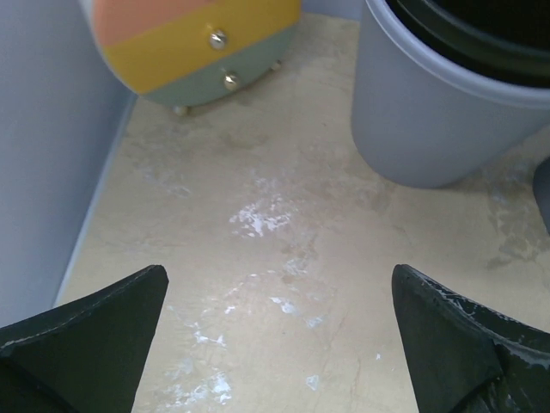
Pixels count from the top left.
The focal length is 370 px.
Operator: What's the z-distance of the spot at pixel (356, 199) from the camera?
Options: 0.94 m | 0.50 m | 1.79 m | 0.26 m
Robot: 0.50 m
Operator: How much distance separates the camera from the spot at pixel (515, 177)?
Options: 0.49 m | 1.05 m | 2.26 m
Robot: 0.49 m
Operator: depth of the spot at pixel (15, 362)
Options: 0.07 m | 0.03 m
Robot: 0.07 m
Operator: Please tell me the depth of the spot at pixel (152, 230) as seen from the camera.
Options: 0.89 m | 0.51 m
Robot: 0.51 m
